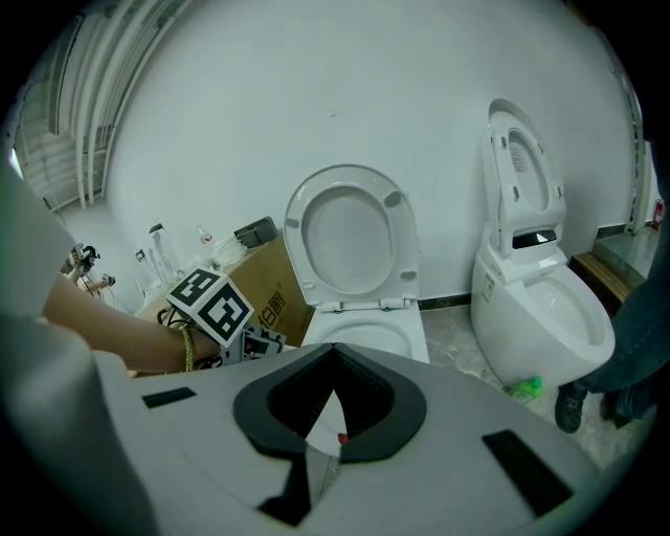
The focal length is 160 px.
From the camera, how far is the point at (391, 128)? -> 17.8in
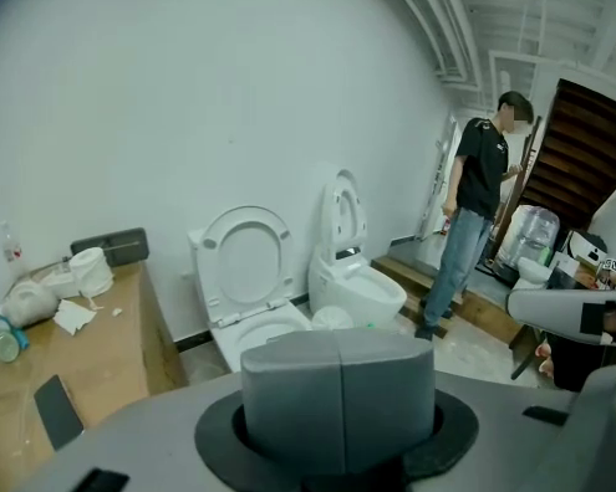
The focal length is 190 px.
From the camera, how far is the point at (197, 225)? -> 30.6in
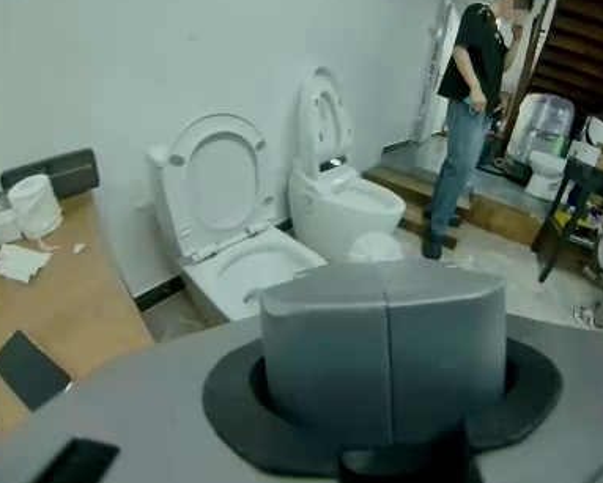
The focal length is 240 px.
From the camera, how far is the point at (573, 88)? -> 47.7in
